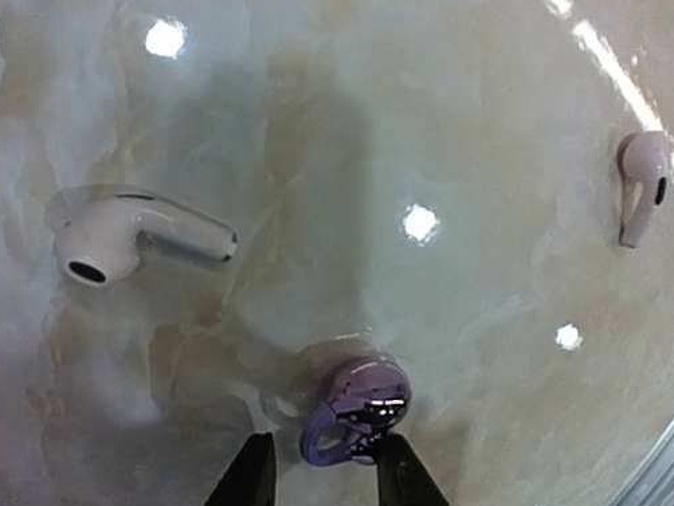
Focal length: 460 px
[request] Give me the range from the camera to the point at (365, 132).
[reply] Approx. 8.8 centimetres
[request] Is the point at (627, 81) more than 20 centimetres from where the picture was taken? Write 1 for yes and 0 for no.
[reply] 0
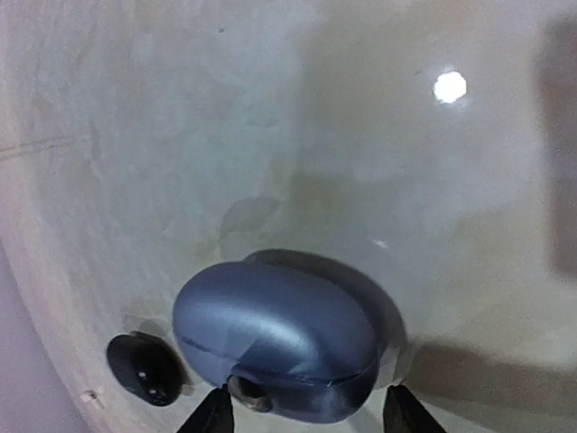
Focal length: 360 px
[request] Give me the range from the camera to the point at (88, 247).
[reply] Approx. 21.8 centimetres
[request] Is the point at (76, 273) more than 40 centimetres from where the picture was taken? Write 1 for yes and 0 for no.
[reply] 0
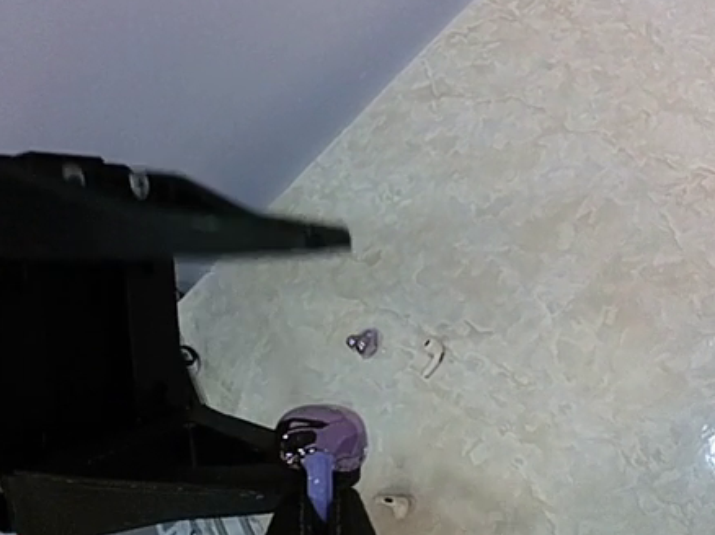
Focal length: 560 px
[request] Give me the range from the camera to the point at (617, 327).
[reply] Approx. 38.1 centimetres
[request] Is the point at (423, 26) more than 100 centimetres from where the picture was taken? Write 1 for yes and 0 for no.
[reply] 0
